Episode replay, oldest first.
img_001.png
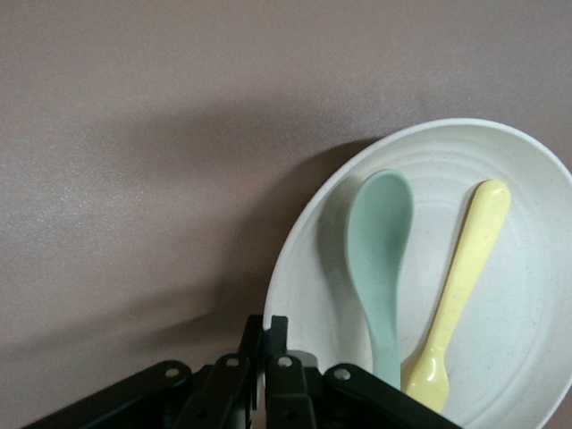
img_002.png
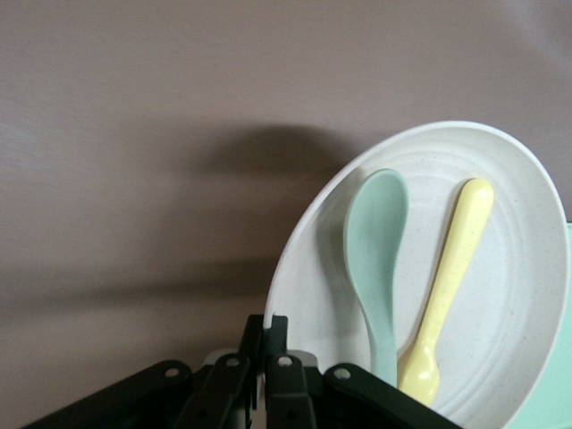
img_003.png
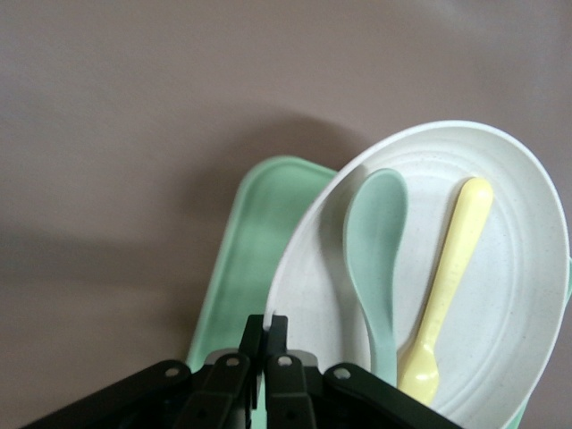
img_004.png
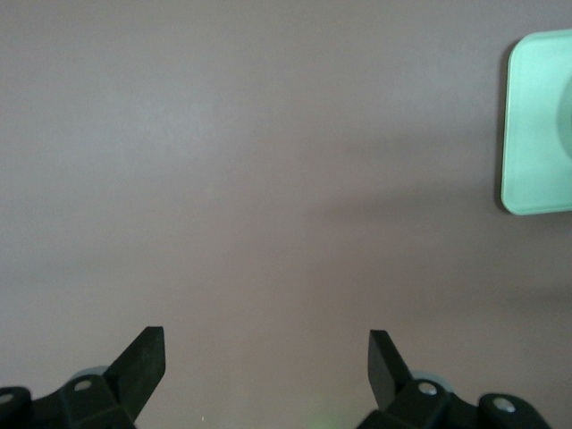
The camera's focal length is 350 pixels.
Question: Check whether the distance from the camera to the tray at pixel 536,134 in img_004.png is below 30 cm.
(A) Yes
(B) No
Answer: (B)

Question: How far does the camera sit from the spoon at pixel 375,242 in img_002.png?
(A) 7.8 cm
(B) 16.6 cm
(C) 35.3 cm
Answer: (B)

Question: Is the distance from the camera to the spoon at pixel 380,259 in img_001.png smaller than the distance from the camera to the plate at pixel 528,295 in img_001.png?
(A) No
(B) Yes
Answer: (B)

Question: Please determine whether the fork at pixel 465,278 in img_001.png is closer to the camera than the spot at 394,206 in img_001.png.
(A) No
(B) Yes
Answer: (A)

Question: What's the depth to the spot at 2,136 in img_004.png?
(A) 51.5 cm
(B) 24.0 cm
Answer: (A)

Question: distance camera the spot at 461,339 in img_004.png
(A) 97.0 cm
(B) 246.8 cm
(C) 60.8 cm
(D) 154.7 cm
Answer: (C)

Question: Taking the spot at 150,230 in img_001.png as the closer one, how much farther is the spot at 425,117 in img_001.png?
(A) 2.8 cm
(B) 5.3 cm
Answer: (A)

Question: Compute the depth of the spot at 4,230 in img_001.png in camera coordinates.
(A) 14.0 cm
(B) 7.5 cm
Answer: (A)

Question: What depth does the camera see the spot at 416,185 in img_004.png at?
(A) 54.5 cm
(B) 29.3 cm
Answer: (A)

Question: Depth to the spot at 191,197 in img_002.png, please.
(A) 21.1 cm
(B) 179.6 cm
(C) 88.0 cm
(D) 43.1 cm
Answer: (A)

